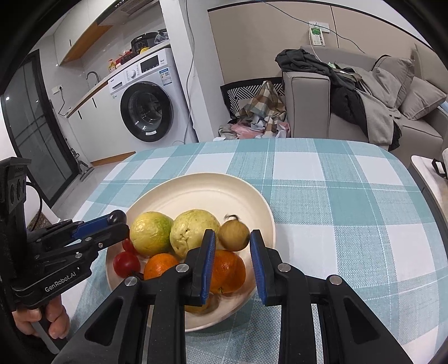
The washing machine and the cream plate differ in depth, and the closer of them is the cream plate.
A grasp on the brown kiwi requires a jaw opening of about 22 millimeters.
